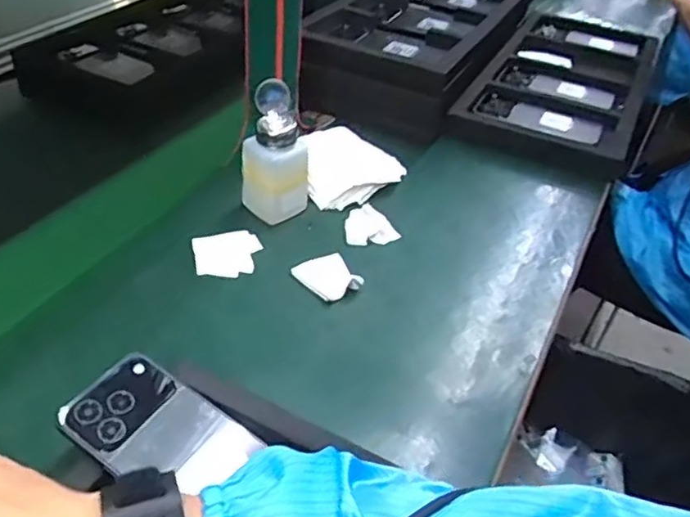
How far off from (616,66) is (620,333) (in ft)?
2.537

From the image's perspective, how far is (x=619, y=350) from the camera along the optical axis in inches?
63.01

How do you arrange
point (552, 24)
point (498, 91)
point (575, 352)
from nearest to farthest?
point (575, 352) < point (498, 91) < point (552, 24)

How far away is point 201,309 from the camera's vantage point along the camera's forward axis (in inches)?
21.86

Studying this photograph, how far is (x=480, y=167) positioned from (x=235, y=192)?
0.964 ft

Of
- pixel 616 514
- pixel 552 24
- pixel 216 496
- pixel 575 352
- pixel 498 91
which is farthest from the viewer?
pixel 552 24

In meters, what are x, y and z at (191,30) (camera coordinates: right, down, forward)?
(-0.242, -0.358, 0.996)

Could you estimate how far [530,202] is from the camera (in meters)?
0.717

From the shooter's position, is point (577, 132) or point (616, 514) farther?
point (577, 132)

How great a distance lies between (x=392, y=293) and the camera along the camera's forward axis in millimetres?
584

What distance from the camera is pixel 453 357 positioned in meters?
0.538

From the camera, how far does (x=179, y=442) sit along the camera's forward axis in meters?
0.406

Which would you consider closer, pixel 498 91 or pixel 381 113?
pixel 381 113

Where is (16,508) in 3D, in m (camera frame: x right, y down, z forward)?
(-0.152, 0.116, 0.286)

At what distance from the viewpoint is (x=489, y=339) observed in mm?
558

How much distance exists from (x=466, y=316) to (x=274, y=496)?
0.317m

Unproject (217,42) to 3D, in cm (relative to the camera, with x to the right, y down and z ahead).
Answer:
(-19.5, -32.8, 96.6)

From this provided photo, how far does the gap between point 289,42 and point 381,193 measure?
0.187 metres

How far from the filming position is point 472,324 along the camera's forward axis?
566 millimetres

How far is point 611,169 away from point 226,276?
1.523 feet

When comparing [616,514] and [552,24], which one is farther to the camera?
[552,24]

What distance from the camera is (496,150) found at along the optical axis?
0.780 m

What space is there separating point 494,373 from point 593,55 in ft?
2.270
